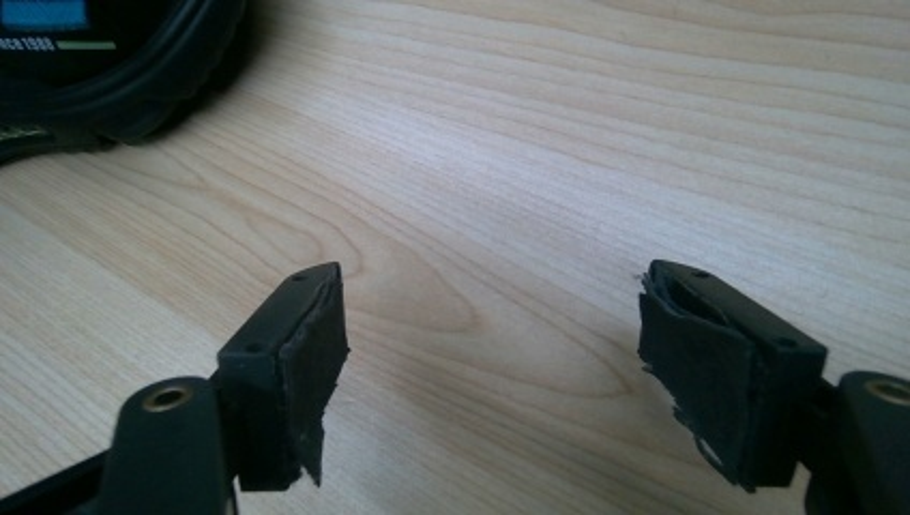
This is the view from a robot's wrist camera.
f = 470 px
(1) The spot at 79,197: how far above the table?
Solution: roughly 0 mm
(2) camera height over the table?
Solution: roughly 117 mm
